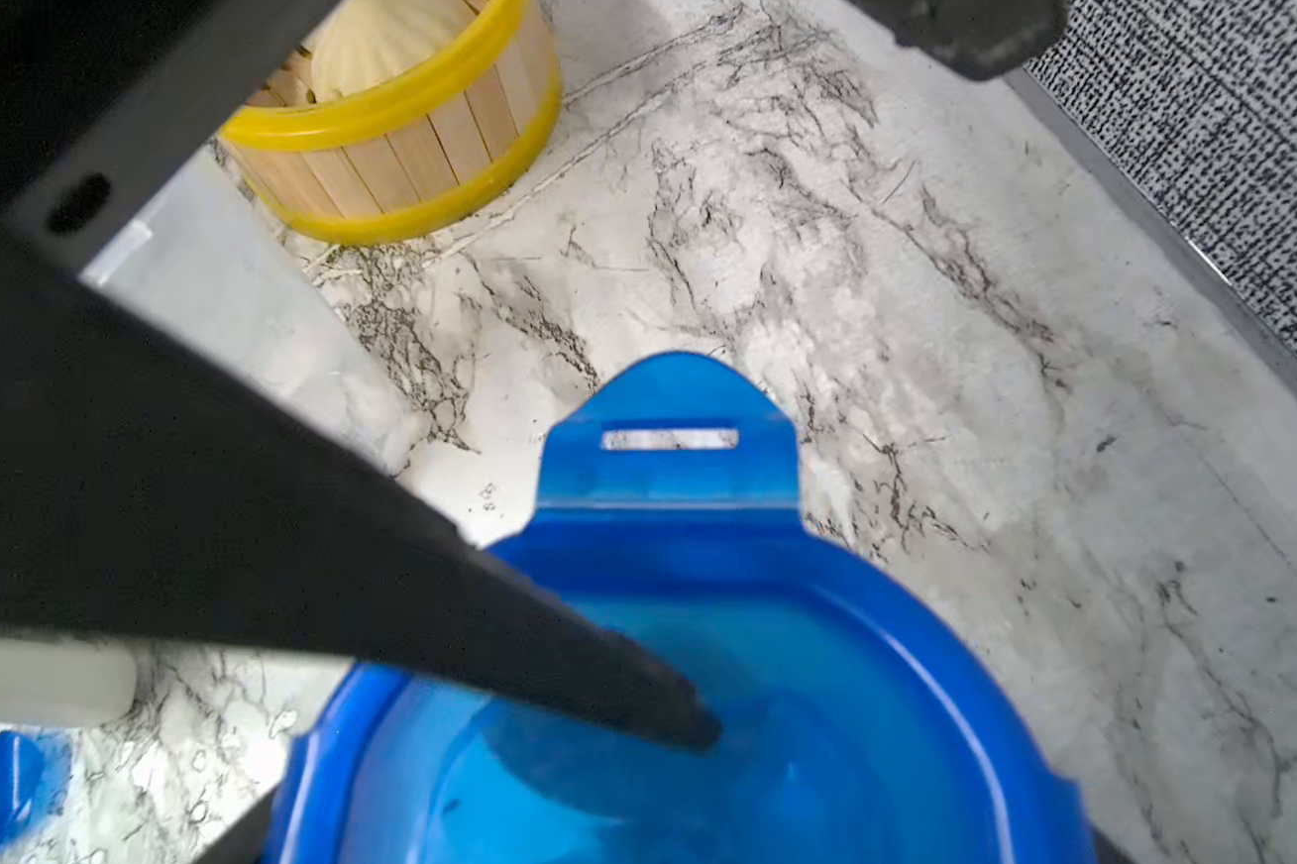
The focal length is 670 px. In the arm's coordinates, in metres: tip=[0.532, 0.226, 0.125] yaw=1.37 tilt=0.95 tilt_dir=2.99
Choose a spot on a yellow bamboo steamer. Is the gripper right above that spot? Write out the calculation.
Yellow bamboo steamer: pixel (397, 98)
Where the gripper would land: (693, 792)
Gap right in the image ~ -0.108 m
Gap up in the image ~ 0.214 m
Image right, in the arm's axes = (cos(yaw), sin(yaw)) = (cos(1.37), sin(1.37)) = (0.199, 0.980)
Image up, in the arm's axes = (-sin(yaw), cos(yaw)) = (-0.980, 0.199)
Move = gap right * image right + gap up * image up = -0.108 * (0.199, 0.980) + 0.214 * (-0.980, 0.199) = (-0.231, -0.063) m
Goal = tip + move = (0.532, 0.226) + (-0.231, -0.063) = (0.301, 0.163) m
Length of the move = sqrt((-0.231)**2 + (-0.063)**2) = 0.239 m
Lined up (within 0.02 m)? 0.239 >= 0.02, so no
